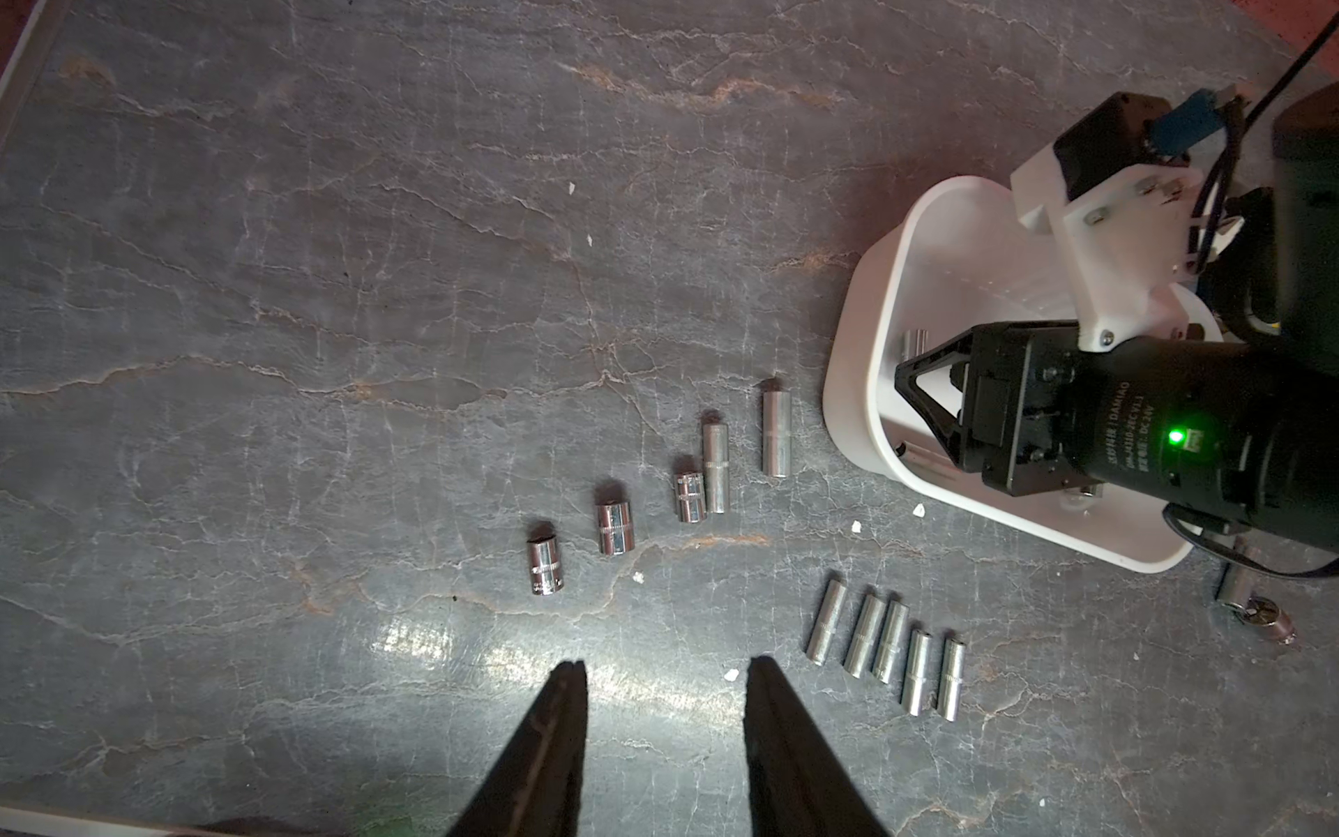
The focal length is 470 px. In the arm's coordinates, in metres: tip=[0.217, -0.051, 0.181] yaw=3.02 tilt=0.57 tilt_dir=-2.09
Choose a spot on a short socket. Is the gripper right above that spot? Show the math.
Short socket: pixel (611, 513)
Where the gripper would land: (591, 529)
Error right in the picture ≈ 0.009 m
Error up in the picture ≈ 0.010 m
Picture right, in the arm's axes = (cos(yaw), sin(yaw)) = (cos(3.02), sin(3.02)) = (-0.993, 0.121)
Picture up, in the arm's axes = (-sin(yaw), cos(yaw)) = (-0.121, -0.993)
Move = error right × picture right + error up × picture up = 0.009 × (-0.993, 0.121) + 0.010 × (-0.121, -0.993) = (-0.010, -0.009) m
New position = tip + move = (0.217, -0.051) + (-0.010, -0.009) = (0.207, -0.060) m
Length of the move = √((-0.010)² + (-0.009)²) = 0.013 m
Lined up (within 0.02 m)? 0.013 < 0.02, so yes
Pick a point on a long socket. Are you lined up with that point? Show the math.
Long socket: pixel (872, 612)
Where the gripper would land: (591, 529)
Error right in the picture ≈ 0.173 m
Error up in the picture ≈ -0.054 m
Picture right, in the arm's axes = (cos(yaw), sin(yaw)) = (cos(3.02), sin(3.02)) = (-0.993, 0.121)
Picture up, in the arm's axes = (-sin(yaw), cos(yaw)) = (-0.121, -0.993)
Move = error right × picture right + error up × picture up = 0.173 × (-0.993, 0.121) + (-0.054) × (-0.121, -0.993) = (-0.165, 0.075) m
New position = tip + move = (0.217, -0.051) + (-0.165, 0.075) = (0.052, 0.024) m
Length of the move = √((-0.165)² + 0.075²) = 0.181 m
Lined up (within 0.02 m)? 0.181 ≥ 0.02, so no
